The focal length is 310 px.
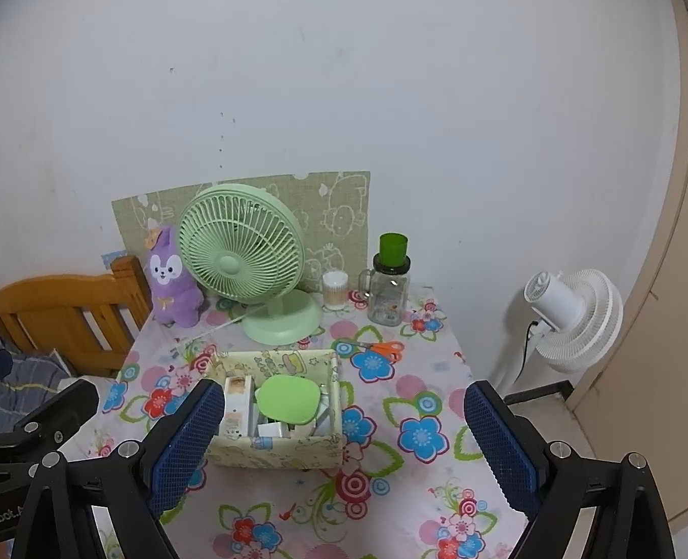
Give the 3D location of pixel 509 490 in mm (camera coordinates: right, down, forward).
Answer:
(50, 62, 68)

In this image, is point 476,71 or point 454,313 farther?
point 454,313

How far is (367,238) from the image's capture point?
69.4 centimetres

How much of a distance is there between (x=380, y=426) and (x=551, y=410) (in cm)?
124.2

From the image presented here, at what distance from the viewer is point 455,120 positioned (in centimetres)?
55.5

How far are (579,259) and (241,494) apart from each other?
1.053m

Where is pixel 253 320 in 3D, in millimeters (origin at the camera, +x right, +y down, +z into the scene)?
(-190, 85, 635)

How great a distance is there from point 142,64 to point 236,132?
274 mm

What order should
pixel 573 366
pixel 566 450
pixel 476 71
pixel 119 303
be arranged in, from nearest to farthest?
1. pixel 566 450
2. pixel 476 71
3. pixel 573 366
4. pixel 119 303

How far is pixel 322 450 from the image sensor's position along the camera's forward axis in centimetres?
34.3

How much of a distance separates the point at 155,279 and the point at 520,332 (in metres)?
1.069

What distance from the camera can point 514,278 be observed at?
0.792m

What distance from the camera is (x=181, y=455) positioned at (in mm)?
74

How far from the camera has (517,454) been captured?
6.7cm

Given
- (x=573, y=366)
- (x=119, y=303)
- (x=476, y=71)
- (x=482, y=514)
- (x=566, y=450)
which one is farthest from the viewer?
(x=119, y=303)

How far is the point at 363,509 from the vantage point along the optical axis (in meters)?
0.332

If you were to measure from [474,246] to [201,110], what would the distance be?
0.689 meters

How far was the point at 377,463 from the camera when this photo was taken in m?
0.392

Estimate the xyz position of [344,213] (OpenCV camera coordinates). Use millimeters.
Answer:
(1, -141, 656)

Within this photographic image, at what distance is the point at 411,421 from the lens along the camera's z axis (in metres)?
0.449

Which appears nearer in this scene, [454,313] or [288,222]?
[288,222]

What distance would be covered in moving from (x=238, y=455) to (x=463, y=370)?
0.413 metres
